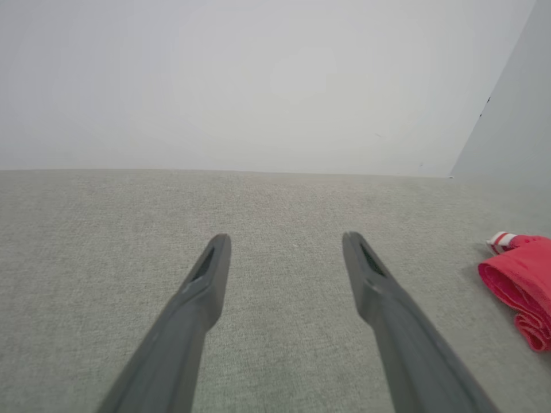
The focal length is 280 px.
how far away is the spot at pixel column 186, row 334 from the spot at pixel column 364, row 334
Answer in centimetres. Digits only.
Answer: 15.7
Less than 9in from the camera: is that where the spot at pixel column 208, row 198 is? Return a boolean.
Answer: False
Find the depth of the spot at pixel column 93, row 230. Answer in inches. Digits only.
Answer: 9.9
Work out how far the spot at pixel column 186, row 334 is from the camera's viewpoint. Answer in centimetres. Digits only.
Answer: 7.2
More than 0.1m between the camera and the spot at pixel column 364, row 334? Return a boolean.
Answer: True
